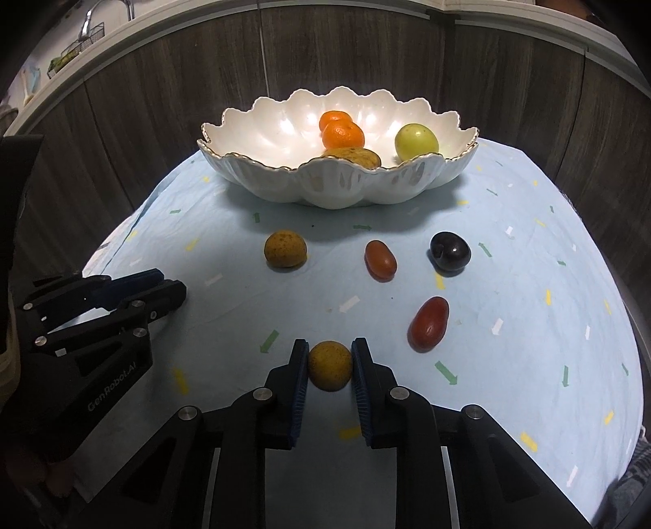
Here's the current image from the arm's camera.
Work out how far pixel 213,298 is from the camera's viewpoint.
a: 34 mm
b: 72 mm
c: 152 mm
c

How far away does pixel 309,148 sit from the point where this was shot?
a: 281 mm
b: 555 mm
a

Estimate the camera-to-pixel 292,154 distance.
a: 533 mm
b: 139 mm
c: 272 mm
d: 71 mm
c

